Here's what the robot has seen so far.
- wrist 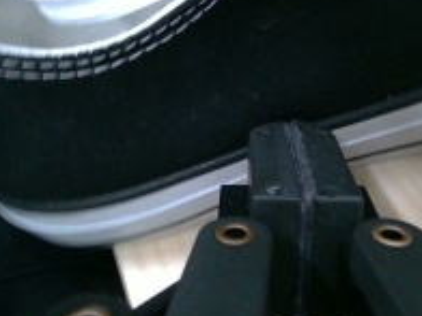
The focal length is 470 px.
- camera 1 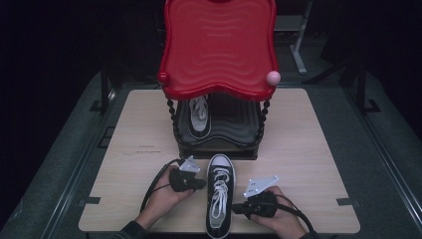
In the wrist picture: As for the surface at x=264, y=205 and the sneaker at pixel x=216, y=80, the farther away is the sneaker at pixel x=216, y=80.
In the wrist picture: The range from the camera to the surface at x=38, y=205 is 14.7 centimeters.
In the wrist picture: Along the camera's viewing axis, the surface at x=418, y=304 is 5.8 centimeters out.
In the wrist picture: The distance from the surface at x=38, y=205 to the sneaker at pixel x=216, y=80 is 6.9 centimeters.
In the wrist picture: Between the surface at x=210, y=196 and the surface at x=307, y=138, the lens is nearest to the surface at x=307, y=138.
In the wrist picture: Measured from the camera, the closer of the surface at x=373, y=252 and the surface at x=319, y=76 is the surface at x=373, y=252.
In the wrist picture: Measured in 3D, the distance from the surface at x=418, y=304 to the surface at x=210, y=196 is 8.0 centimeters.
